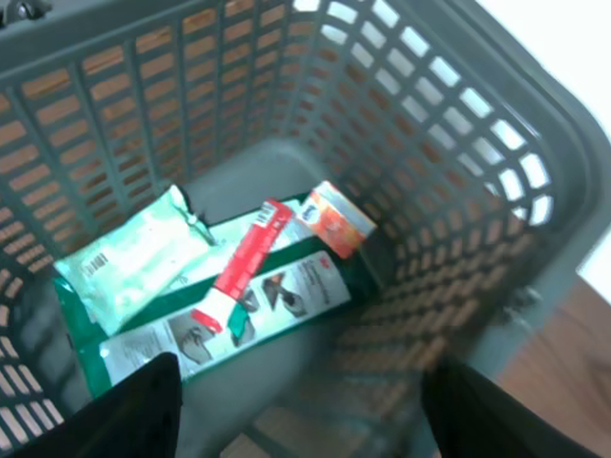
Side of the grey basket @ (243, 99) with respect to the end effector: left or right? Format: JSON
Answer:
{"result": "left"}
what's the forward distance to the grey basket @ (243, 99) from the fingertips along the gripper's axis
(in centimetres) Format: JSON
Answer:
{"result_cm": 34.2}
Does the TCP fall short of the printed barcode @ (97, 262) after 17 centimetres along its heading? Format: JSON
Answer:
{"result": true}
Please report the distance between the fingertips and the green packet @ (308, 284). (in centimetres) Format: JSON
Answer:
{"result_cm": 34.2}
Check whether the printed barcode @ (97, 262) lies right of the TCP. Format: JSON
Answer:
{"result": false}
